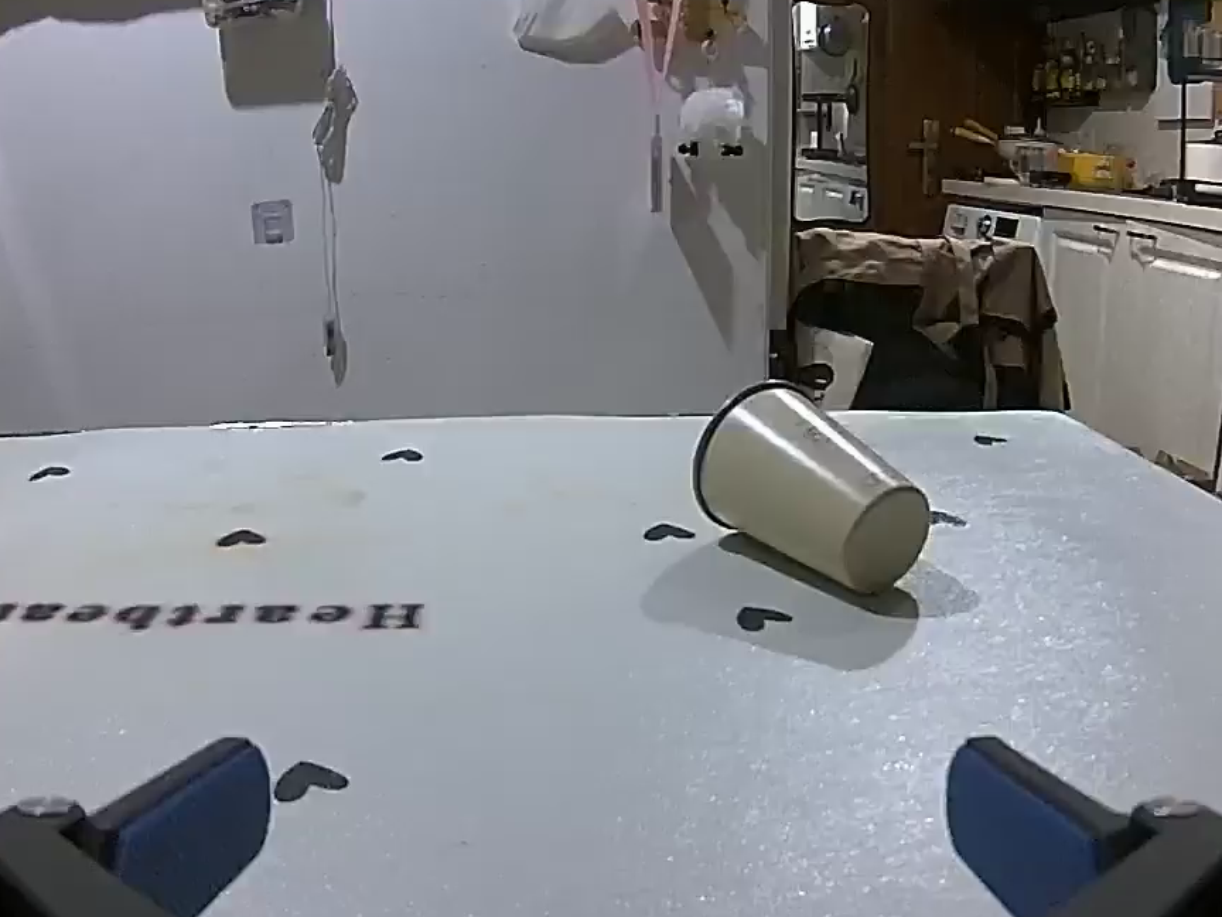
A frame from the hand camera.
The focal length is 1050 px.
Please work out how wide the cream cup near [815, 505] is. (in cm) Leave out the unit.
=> 6.9
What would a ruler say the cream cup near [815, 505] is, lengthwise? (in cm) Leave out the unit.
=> 12.7
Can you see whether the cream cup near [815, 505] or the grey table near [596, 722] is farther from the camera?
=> cream cup
